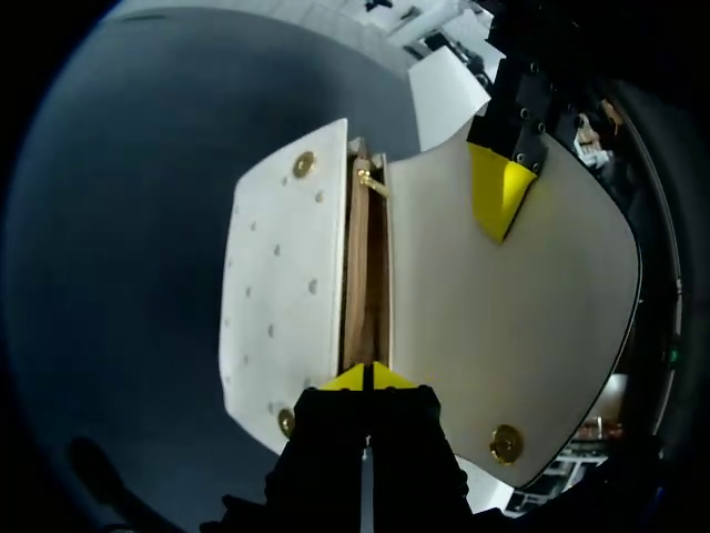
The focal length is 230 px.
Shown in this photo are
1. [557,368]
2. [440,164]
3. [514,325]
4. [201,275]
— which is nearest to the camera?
[557,368]

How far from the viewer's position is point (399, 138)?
0.375m

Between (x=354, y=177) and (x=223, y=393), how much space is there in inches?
8.13

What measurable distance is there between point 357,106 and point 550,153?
1.160 feet

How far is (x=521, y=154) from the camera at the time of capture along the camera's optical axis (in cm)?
6.6

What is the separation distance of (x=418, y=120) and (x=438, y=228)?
1.423 feet

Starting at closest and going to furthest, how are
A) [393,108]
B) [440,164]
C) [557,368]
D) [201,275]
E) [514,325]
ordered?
[557,368], [514,325], [440,164], [201,275], [393,108]

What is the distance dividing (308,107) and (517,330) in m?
0.340

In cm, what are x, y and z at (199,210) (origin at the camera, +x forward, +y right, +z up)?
(16.9, -15.2, 5.9)

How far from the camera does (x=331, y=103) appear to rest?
281 mm

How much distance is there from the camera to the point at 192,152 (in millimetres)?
162

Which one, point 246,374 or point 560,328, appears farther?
point 246,374

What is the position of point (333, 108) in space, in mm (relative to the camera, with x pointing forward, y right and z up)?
(284, -49, 249)

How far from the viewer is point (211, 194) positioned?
0.581 feet

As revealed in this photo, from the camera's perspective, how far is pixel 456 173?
0.383ft

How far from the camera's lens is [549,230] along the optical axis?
7.4 cm

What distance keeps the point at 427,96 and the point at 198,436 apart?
2.224 feet

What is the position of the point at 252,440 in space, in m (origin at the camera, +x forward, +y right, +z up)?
(0.170, -0.112, -0.162)

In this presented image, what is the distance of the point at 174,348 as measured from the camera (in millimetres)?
143

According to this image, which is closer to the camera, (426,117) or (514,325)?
(514,325)

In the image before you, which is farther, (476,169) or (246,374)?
(246,374)

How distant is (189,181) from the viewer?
6.36 inches

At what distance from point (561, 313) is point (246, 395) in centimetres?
19.4
